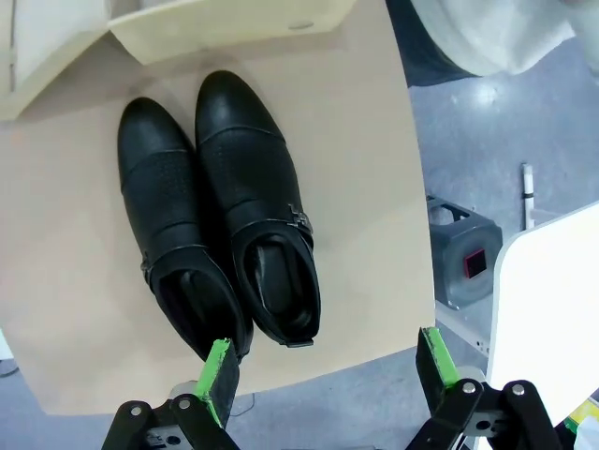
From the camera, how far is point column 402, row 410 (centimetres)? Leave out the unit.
157.1
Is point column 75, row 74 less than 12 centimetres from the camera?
No.
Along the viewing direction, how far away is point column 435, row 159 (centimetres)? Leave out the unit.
132.3
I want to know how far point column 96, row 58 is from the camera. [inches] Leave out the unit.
11.6
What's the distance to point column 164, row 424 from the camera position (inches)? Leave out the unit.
3.4
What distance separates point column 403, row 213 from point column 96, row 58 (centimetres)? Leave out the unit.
40.0
